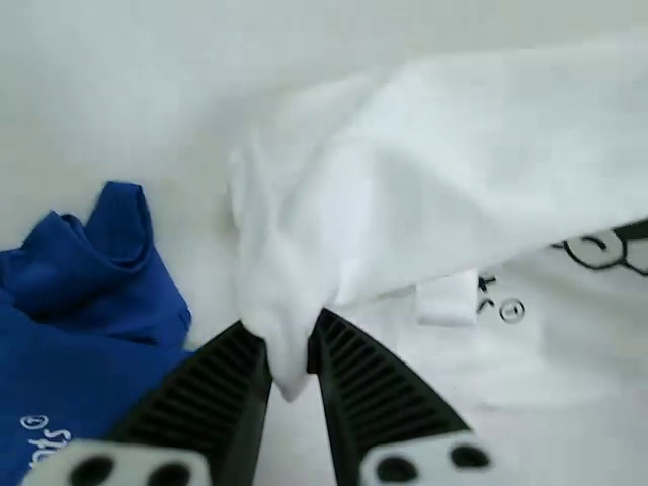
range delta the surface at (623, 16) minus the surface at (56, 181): -4.9 centimetres
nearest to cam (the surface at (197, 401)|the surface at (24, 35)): the surface at (197, 401)
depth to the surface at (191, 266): 24.2 centimetres
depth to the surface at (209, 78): 21.7 centimetres
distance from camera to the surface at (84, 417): 23.4 centimetres
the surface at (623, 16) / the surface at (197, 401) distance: 22.0 centimetres
